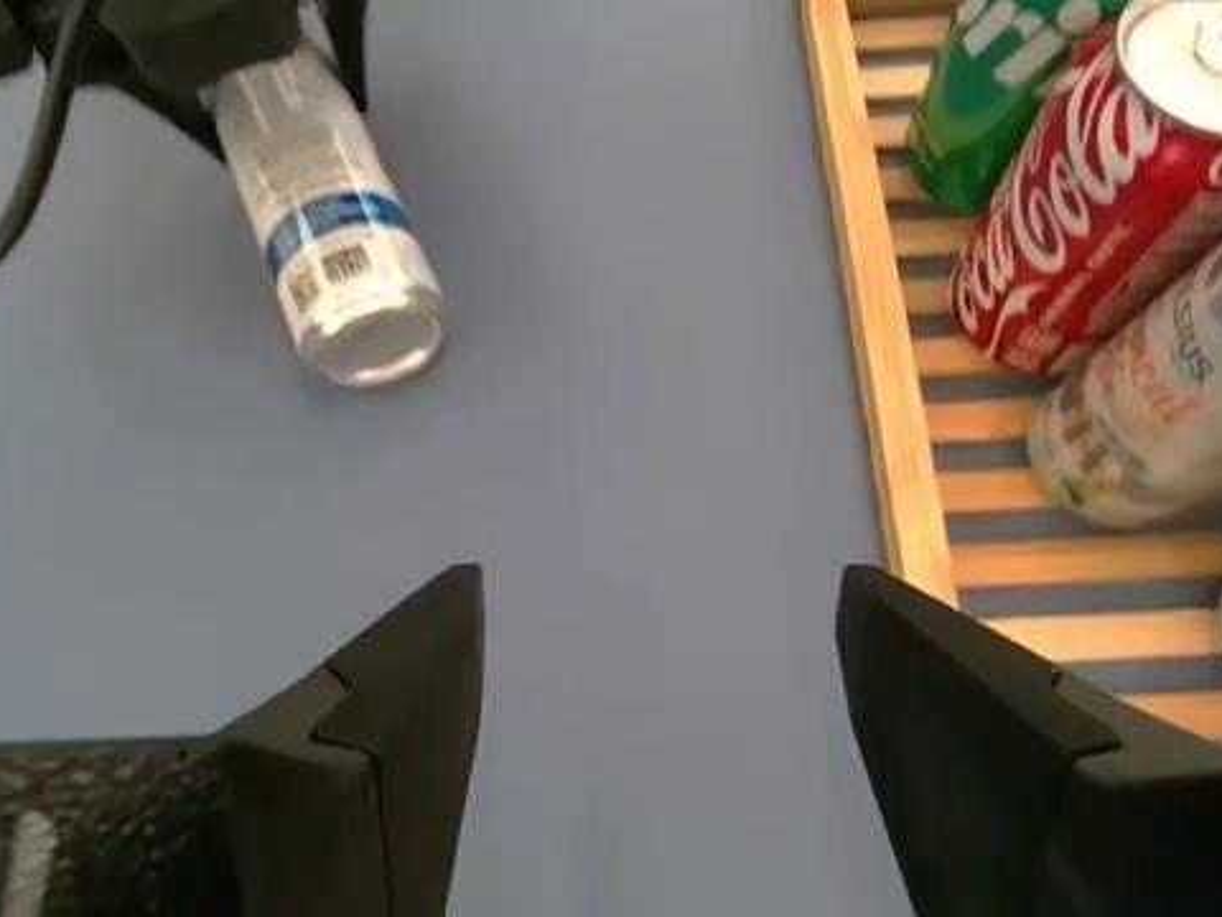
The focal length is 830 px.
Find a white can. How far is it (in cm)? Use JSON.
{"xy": [360, 291], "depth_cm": 28.2}
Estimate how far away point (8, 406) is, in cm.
33.5
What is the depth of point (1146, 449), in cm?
23.7
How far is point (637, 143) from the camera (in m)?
0.362
